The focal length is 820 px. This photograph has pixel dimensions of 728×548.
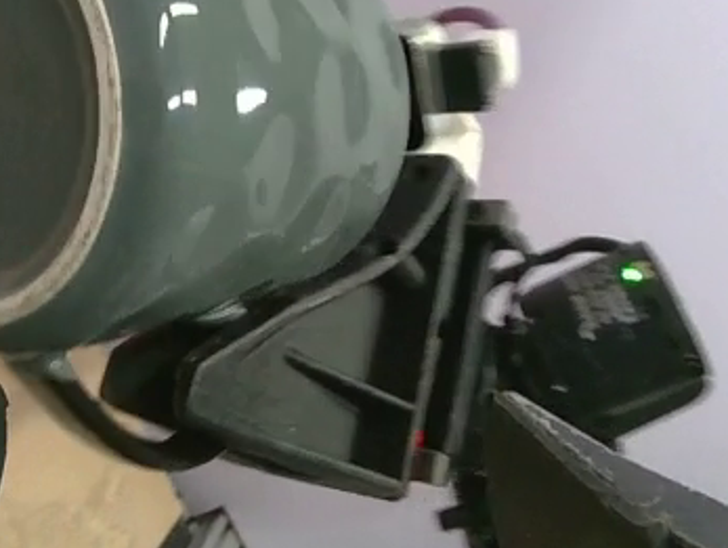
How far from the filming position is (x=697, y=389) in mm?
305

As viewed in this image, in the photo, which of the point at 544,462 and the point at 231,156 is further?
the point at 231,156

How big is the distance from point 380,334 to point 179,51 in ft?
0.426

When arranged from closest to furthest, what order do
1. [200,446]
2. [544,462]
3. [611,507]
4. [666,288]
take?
[611,507] → [544,462] → [200,446] → [666,288]

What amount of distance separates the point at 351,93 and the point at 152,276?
6.2 centimetres

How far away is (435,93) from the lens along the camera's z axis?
278 millimetres

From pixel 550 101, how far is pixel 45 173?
0.653m

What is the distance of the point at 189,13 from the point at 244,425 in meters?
0.100

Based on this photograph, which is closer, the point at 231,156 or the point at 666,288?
the point at 231,156

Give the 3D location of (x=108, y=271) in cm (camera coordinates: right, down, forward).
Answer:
(-4.1, 0.0, 12.7)

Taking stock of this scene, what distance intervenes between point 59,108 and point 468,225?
0.509 ft

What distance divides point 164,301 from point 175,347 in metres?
0.041

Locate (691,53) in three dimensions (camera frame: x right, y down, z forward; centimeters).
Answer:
(27.0, -18.3, 70.3)

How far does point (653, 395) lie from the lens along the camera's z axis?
0.983 ft

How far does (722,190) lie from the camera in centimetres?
72.4

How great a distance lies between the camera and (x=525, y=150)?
73.8cm

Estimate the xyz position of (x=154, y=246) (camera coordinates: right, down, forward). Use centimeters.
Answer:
(-3.4, -0.4, 12.9)

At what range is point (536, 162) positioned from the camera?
2.424ft

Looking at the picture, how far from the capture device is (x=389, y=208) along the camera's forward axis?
237 mm

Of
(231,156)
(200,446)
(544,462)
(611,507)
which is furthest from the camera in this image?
(200,446)

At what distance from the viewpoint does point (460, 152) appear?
11.43 inches

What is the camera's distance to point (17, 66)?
12.3 cm

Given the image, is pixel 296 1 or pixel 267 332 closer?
pixel 296 1
